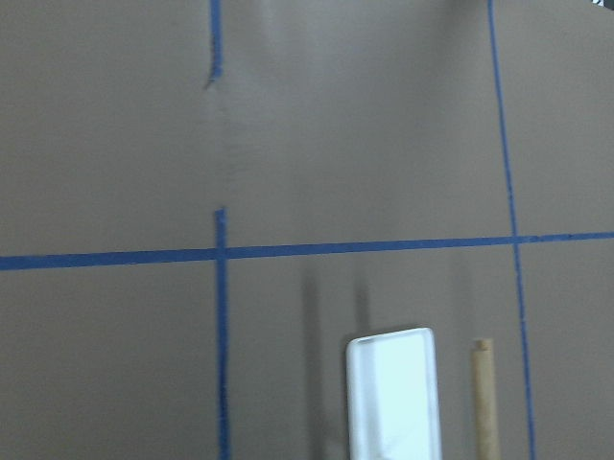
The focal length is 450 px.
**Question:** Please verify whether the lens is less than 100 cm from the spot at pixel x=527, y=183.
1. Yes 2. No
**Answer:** 1.

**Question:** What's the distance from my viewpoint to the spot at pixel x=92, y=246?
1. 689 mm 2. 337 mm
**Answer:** 2.

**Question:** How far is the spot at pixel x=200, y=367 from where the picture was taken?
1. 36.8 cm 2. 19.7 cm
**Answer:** 1.

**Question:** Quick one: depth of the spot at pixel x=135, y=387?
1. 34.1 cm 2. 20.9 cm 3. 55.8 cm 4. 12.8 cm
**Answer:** 1.

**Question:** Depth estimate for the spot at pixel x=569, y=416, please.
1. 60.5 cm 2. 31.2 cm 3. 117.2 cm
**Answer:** 1.

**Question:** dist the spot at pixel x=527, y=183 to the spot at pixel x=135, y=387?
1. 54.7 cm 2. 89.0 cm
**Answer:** 1.

